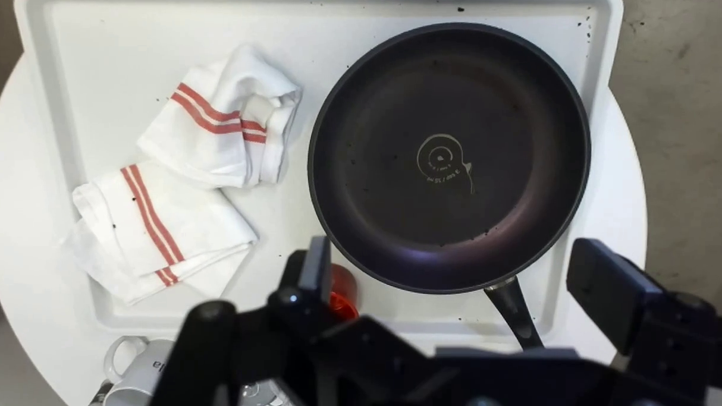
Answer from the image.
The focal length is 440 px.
Query: Could you check which is nearer to the camera, pixel (717, 52) or the red cup @ (344, 282)? Format: JSON
Result: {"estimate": "red cup @ (344, 282)"}
Query: Looking at this photo, would you say pixel (30, 226) is nearer to the camera than pixel (468, 75)? Format: JSON
Result: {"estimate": false}
Query: Estimate depth: pixel (421, 236). Give it in mm. Format: JSON
Result: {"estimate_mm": 568}
